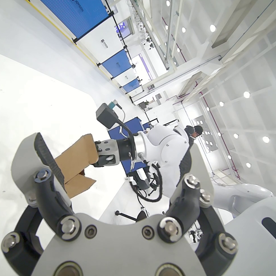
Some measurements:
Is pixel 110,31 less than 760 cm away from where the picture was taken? yes
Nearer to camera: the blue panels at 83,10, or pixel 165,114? the blue panels at 83,10
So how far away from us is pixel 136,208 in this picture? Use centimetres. 258.6 cm
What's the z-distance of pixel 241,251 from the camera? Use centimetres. 29.6 cm
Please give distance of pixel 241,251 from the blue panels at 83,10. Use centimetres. 399.5 cm
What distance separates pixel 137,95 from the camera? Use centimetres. 704.4 cm
